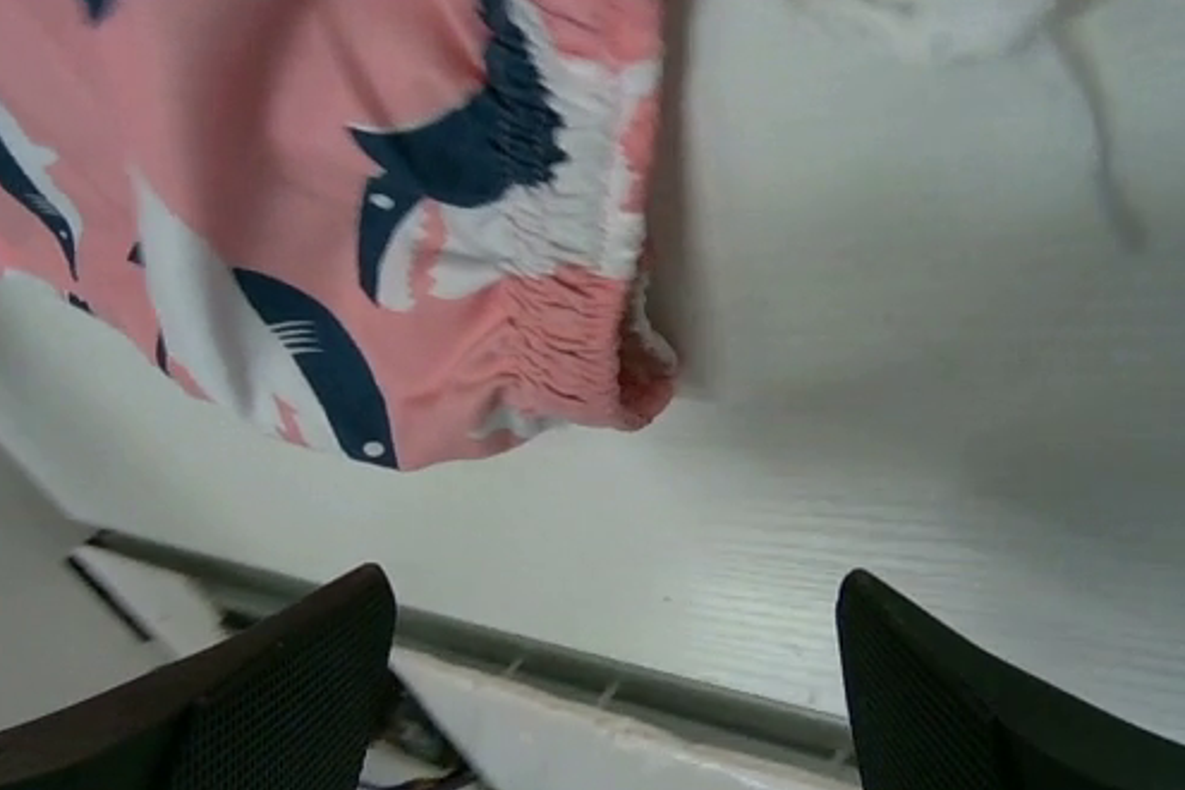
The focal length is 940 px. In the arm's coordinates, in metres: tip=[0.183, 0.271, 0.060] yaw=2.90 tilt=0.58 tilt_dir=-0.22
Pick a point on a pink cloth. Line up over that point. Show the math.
Pink cloth: at (444, 240)
Going straight down, the gripper lands at: (762, 400)
Error right in the image ≈ -0.063 m
Error up in the image ≈ 0.017 m
Image right, in the arm's axes = (cos(yaw), sin(yaw)) = (cos(2.90), sin(2.90)) = (-0.971, 0.239)
Image up, in the arm's axes = (-sin(yaw), cos(yaw)) = (-0.239, -0.971)
Move = error right × image right + error up × image up = -0.063 × (-0.971, 0.239) + 0.017 × (-0.239, -0.971) = (0.057, -0.032) m
Goal = tip + move = (0.183, 0.271) + (0.057, -0.032) = (0.240, 0.239) m
Length of the move = √(0.057² + (-0.032)²) = 0.065 m
Lined up before moving (within 0.02 m)? 0.065 ≥ 0.02, so no
